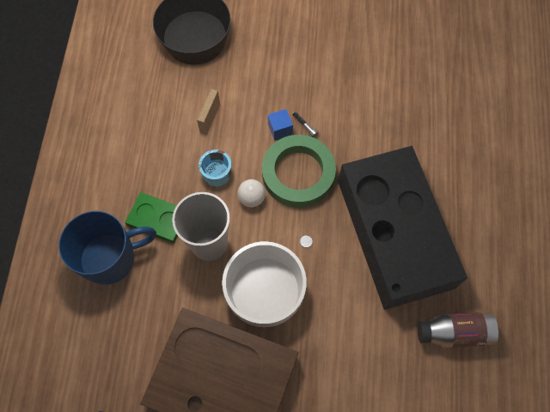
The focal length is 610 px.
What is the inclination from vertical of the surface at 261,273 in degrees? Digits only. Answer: 90
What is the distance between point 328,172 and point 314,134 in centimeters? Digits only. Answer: 7.7
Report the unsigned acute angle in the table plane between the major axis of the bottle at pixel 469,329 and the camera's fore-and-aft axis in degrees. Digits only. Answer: 87
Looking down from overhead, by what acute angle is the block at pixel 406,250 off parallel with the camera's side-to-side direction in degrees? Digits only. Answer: 74
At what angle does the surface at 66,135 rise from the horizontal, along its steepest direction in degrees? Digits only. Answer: 0
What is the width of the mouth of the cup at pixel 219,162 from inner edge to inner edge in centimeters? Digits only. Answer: 4.2
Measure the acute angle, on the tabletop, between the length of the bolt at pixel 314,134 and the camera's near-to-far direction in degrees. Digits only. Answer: 40
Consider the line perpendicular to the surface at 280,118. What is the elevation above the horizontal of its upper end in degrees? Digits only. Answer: 90
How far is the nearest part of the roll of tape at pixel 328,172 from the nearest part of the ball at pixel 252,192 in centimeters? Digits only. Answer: 0.6
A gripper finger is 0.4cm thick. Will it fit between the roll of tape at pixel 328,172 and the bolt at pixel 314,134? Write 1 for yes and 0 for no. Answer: 1
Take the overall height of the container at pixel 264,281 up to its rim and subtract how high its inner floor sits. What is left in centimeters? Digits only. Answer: 5.3
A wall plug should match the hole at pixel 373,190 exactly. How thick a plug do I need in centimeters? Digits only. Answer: 4.8
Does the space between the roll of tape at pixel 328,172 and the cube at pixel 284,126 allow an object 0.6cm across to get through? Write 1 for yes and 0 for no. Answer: 1
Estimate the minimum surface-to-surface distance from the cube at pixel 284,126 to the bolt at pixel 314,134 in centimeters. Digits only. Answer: 1.1
